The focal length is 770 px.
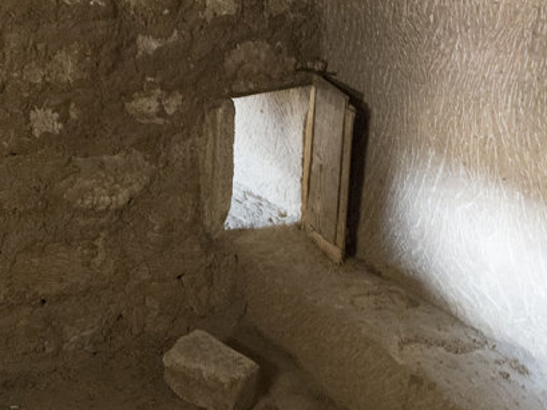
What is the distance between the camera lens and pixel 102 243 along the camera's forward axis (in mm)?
3235

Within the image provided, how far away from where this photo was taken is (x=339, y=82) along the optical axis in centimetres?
338

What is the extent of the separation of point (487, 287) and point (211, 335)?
121 centimetres

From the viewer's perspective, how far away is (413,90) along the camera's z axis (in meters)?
3.03

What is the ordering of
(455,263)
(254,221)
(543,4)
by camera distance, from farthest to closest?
(254,221)
(455,263)
(543,4)

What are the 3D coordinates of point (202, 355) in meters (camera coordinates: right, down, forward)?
(-0.29, 0.62, 3.18)

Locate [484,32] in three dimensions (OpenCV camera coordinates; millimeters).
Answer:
(735, -601, 2666)

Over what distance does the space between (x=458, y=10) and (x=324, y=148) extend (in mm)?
911

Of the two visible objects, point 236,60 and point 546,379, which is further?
point 236,60

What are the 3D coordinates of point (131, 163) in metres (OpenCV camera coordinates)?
(-0.58, -0.17, 3.16)

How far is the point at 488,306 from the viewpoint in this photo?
2.93 metres

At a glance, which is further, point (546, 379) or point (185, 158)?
point (185, 158)

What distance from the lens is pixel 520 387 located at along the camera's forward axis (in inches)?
106

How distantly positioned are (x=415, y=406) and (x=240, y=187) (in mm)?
1862

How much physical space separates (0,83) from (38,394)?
1.30 m

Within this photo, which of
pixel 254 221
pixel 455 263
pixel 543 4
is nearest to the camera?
pixel 543 4

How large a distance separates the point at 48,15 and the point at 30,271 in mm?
1031

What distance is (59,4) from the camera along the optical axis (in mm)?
2760

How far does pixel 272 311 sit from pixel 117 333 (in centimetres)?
69

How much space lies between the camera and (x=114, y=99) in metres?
3.01

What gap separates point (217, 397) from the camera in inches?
122

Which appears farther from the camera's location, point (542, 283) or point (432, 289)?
point (432, 289)

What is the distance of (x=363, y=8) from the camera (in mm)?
3162
